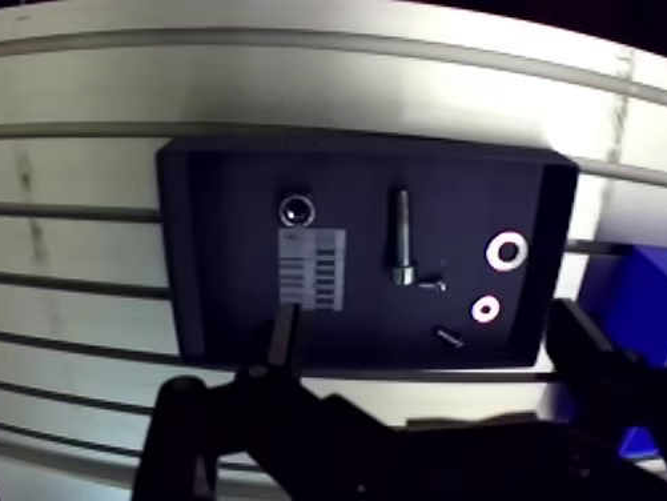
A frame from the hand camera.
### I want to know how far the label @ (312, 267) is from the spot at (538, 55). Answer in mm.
Straight line: 169 mm.

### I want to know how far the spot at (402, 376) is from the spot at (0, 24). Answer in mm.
Straight line: 334 mm.

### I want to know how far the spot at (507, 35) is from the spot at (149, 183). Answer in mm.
Straight line: 207 mm.

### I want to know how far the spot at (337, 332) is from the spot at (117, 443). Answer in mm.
Straight line: 205 mm.

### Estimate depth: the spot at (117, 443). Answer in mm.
It's 353 mm away.

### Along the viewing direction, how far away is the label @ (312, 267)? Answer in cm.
28.3 cm from the camera.

